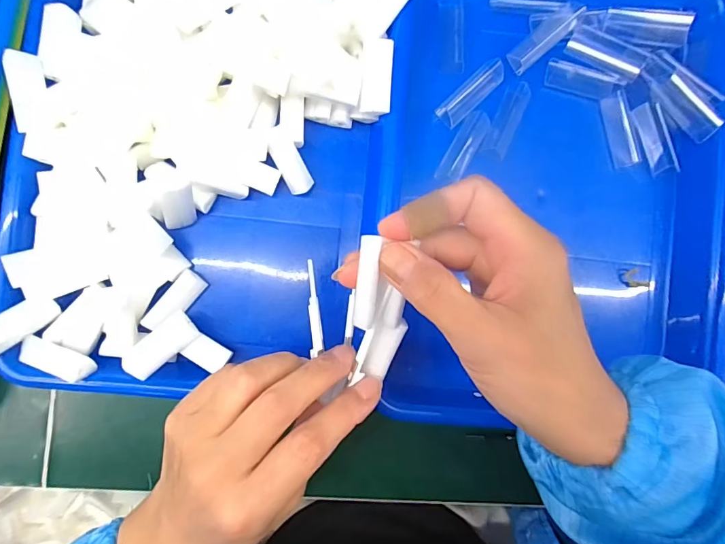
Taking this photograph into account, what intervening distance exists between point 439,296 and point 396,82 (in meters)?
0.17

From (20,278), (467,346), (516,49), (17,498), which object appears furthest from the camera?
(17,498)

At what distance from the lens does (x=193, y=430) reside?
206 millimetres

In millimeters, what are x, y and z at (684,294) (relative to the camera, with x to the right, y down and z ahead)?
(237, 16, 320)

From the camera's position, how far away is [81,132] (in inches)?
9.96

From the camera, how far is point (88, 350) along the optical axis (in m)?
0.27

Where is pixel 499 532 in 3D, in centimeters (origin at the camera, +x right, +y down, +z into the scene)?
(11.5, 22.0, 36.5)

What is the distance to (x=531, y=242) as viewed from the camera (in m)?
0.18

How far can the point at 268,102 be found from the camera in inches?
11.22

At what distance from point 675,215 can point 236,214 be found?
328 millimetres

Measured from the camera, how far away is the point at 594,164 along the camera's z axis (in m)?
0.33

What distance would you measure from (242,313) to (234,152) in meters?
0.11

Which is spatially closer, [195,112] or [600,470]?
[600,470]

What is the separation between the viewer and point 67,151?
0.26 m

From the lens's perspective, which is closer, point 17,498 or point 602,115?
point 602,115

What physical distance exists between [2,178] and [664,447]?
0.39 metres

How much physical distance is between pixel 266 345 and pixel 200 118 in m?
0.16

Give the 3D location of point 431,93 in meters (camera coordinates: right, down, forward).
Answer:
(0.051, -0.133, 0.312)

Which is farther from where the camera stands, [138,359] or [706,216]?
[706,216]

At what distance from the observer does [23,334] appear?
0.26m

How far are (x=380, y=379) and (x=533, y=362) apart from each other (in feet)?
0.27

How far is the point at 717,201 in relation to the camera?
0.31 meters

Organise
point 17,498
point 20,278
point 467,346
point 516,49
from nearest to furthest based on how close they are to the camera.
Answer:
point 467,346, point 20,278, point 516,49, point 17,498
